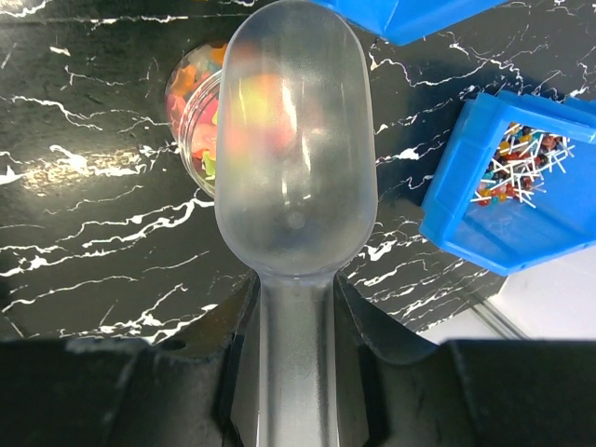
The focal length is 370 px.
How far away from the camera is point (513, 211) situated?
0.469 meters

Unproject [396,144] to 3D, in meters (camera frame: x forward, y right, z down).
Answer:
(0.344, 0.089, -0.078)

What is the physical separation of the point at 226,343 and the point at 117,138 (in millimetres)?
197

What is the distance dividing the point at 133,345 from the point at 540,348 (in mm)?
40

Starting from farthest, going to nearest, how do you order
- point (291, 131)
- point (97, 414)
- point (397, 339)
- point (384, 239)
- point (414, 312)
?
point (414, 312) > point (384, 239) > point (291, 131) > point (397, 339) > point (97, 414)

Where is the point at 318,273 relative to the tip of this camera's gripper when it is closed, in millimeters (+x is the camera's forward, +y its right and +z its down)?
(-33, 7, -5)

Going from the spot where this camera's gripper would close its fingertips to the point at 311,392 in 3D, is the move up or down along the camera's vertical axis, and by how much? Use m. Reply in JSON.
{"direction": "down", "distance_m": 0.031}

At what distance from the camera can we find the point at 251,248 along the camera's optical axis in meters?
0.113

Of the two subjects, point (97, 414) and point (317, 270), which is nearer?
point (97, 414)

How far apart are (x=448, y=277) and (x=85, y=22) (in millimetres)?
550

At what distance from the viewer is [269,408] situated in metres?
0.111

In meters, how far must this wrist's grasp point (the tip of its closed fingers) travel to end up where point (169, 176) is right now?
0.150

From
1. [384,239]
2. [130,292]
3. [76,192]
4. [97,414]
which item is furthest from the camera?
[384,239]

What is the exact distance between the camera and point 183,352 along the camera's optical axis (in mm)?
66

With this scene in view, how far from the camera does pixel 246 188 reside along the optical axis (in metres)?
0.111

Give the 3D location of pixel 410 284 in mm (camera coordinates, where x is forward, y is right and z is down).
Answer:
(523, 156, 82)

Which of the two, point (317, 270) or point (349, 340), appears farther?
point (317, 270)

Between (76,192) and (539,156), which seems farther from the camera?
(539,156)

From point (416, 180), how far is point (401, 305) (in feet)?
0.776

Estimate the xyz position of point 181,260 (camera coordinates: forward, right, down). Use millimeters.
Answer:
(304, -101, 27)

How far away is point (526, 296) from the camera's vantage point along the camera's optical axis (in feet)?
2.228

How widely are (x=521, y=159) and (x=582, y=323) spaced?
35.9 cm

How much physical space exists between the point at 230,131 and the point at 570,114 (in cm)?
33.4

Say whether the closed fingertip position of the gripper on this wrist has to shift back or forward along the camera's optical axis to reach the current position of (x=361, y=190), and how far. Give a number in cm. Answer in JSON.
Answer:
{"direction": "back", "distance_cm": 3.1}

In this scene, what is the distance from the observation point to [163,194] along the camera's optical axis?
0.858 ft

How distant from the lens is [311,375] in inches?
4.43

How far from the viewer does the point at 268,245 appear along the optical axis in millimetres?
112
